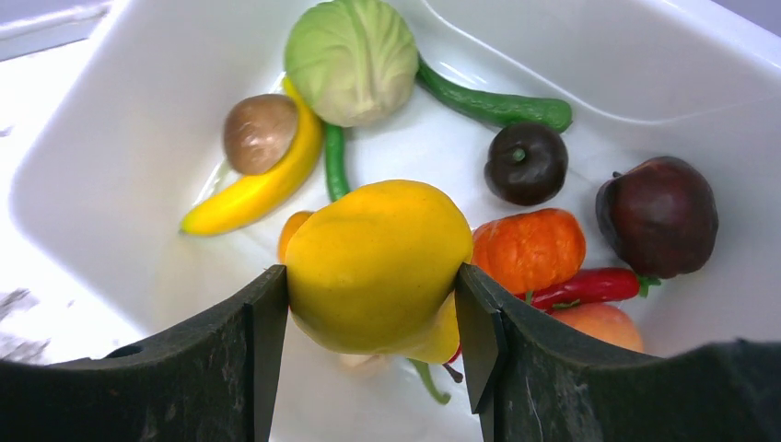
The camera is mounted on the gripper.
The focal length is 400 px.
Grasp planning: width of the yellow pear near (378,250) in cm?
Close to 5.8 cm.
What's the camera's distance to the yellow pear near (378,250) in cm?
About 12.4 cm from the camera.
